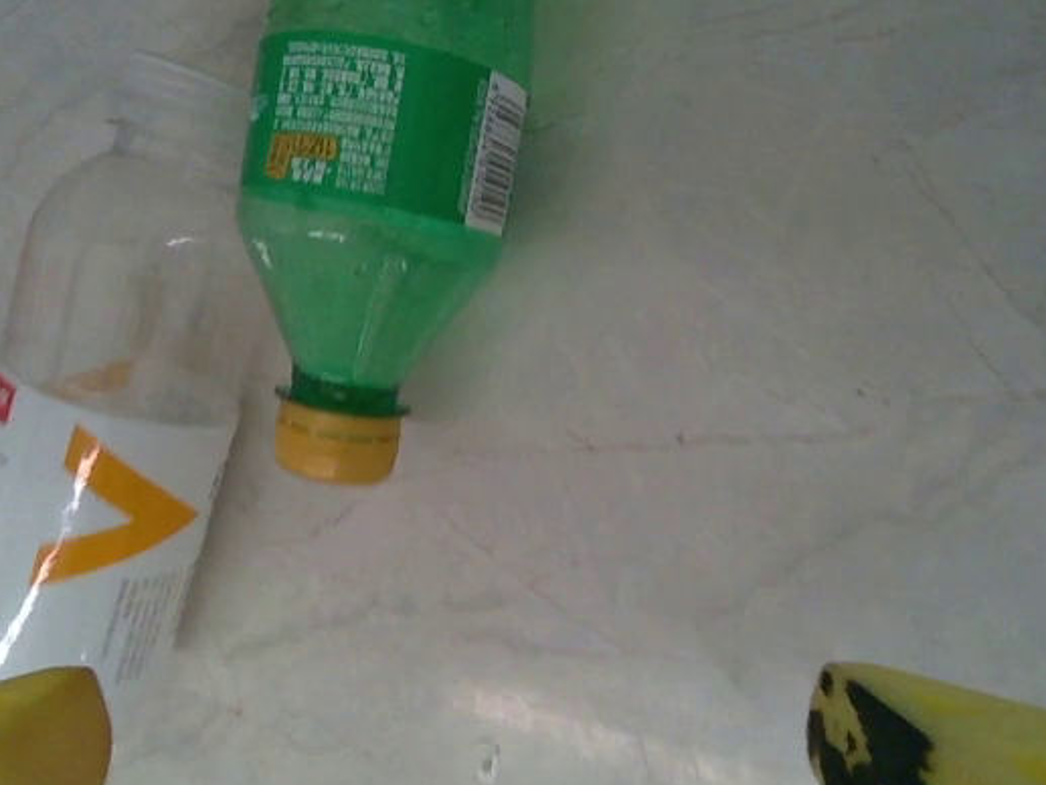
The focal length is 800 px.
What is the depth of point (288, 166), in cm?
15.8
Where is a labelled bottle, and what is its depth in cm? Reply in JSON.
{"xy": [114, 379], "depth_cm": 19.4}
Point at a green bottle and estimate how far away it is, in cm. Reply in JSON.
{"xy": [393, 75], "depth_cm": 15.1}
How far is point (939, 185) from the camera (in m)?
0.157
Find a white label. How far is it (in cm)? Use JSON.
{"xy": [77, 537], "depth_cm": 19.9}
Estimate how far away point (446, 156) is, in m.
0.157
